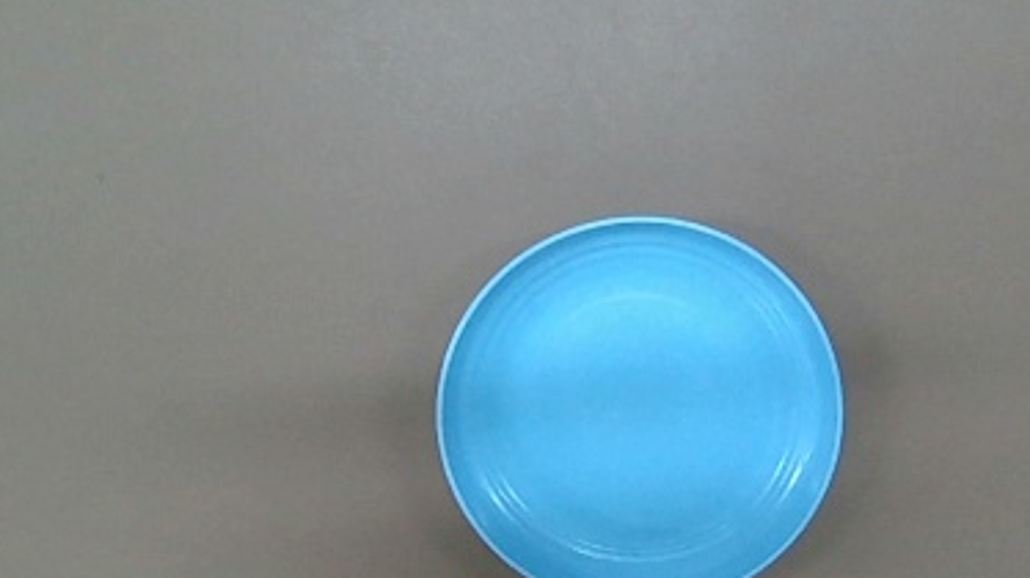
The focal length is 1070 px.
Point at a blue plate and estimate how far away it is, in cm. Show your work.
Pixel: (640, 411)
Opposite edges: (439, 412), (841, 412)
Size in the image = 841 - 439 = 402 px
Actual size: about 19.6 cm
Distance from the camera = focal length * actual size / size in the image = 1070 * 19.6 / 402 = 52.2 cm
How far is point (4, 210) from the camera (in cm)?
52.4
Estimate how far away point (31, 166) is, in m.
0.52
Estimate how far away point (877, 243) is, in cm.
52.4
